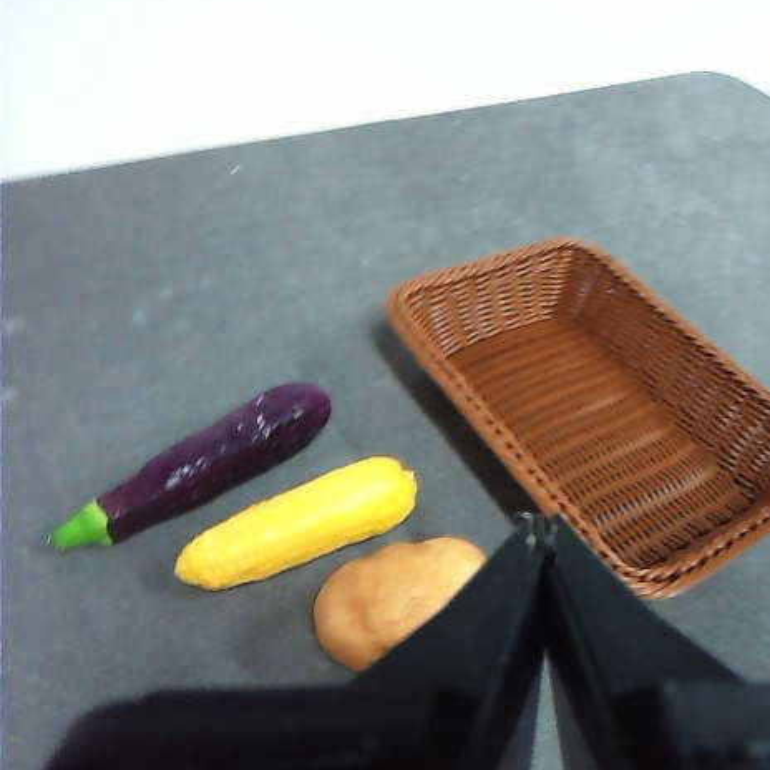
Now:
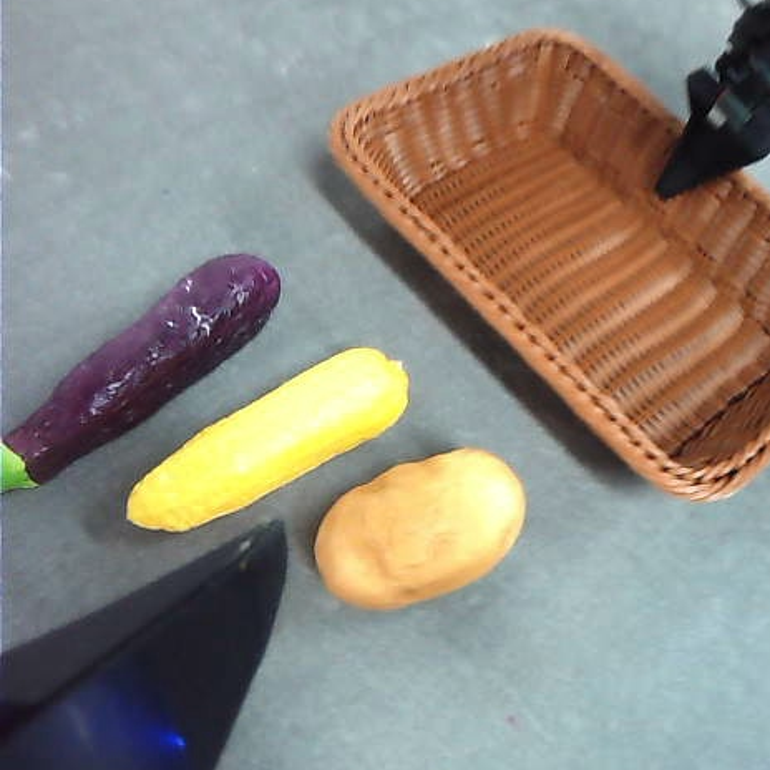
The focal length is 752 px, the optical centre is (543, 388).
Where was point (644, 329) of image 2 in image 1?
[628, 471]
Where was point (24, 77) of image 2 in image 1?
[171, 254]
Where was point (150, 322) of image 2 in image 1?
[223, 425]
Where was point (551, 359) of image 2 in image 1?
[531, 473]
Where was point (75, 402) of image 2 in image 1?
[155, 479]
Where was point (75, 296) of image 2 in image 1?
[174, 408]
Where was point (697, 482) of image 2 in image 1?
[641, 579]
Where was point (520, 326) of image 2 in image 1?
[510, 447]
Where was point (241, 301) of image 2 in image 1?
[297, 416]
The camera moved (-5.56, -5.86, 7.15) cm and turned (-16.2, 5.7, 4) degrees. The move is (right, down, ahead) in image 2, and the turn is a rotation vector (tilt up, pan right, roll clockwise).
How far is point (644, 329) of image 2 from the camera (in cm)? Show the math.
Match in image 1: (628, 471)
Lens distortion: small
Without the rotation = (628, 471) rotated by (16.2, -5.7, -4) degrees = (551, 253)
Parallax in x = 551 − 644 = -93 px
Pixels from centre = 551 − 543 = 8 px
Depth = (focal length × move right − pixels from centre × move ahead) ÷ parallax = (752 × (-5.56) − 8 × 7.15) ÷ (-93) = (-4181.12 − 57.2) ÷ (-93) = -4238.32 ÷ (-93) = 45.6 cm
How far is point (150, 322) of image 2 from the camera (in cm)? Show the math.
Match in image 1: (223, 425)
Lens distortion: small
Without the rotation = (223, 425) rotated by (16.2, -5.7, -4) degrees = (117, 233)
Parallax in y = 233 − 322 = -89 px
Pixels from centre = 233 − 388 = -155 px
Depth = (focal length × move down − pixels from centre × move ahead) ÷ parallax = (752 × (-5.86) − (-155) × 7.15) ÷ (-89) = (-4406.72 − (-1108.25)) ÷ (-89) = -3298.47 ÷ (-89) = 37.1 cm
